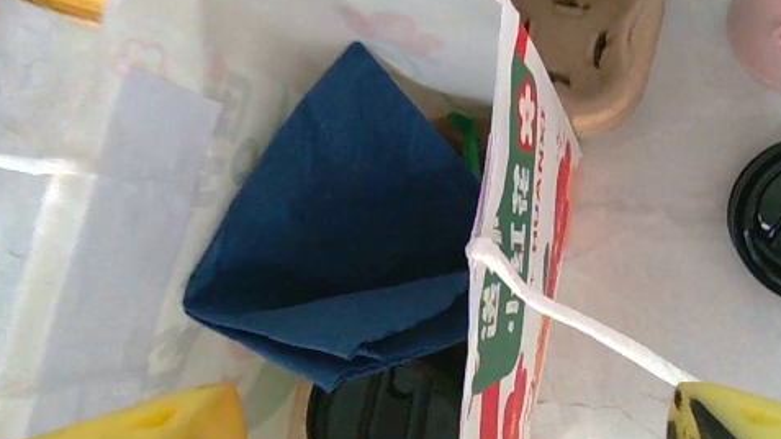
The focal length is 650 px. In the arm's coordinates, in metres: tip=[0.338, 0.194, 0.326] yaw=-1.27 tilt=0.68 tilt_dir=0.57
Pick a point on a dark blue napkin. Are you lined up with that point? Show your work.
Dark blue napkin: pixel (333, 262)
Spot straight below the gripper: (531, 349)
Gap right in the image ≈ -0.089 m
Gap up in the image ≈ 0.032 m
Image right, in the arm's axes = (cos(yaw), sin(yaw)) = (cos(-1.27), sin(-1.27)) = (0.296, -0.955)
Image up, in the arm's axes = (-sin(yaw), cos(yaw)) = (0.955, 0.296)
Move = gap right * image right + gap up * image up = -0.089 * (0.296, -0.955) + 0.032 * (0.955, 0.296) = (0.004, 0.094) m
Target = tip + move = (0.338, 0.194) + (0.004, 0.094) = (0.342, 0.288) m
Length of the move = sqrt(0.004^2 + 0.094^2) = 0.094 m
Lined up (within 0.02 m)? 0.094 >= 0.02, so no
